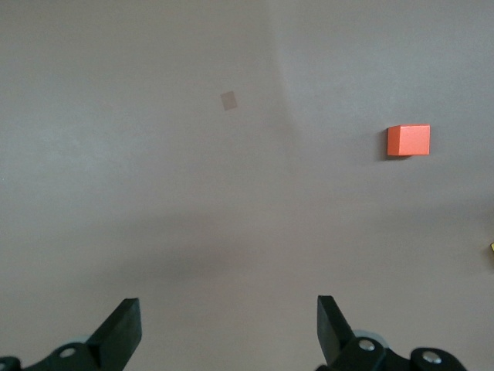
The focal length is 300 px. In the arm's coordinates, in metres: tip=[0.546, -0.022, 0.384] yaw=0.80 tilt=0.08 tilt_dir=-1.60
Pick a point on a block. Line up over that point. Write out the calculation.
Block: pixel (409, 139)
Spot straight below the gripper: (256, 192)
Offset right in the picture ≈ 0.252 m
Offset up in the picture ≈ 0.093 m
Picture right, in the arm's axes = (cos(yaw), sin(yaw)) = (cos(0.80), sin(0.80)) = (0.697, 0.717)
Picture up, in the arm's axes = (-sin(yaw), cos(yaw)) = (-0.717, 0.697)
Move = offset right × picture right + offset up × picture up = 0.252 × (0.697, 0.717) + 0.093 × (-0.717, 0.697) = (0.109, 0.246) m
Target = tip + move = (0.546, -0.022) + (0.109, 0.246) = (0.655, 0.224) m
Length of the move = √(0.109² + 0.246²) = 0.269 m
Lined up already (within 0.02 m)? 0.269 ≥ 0.02, so no
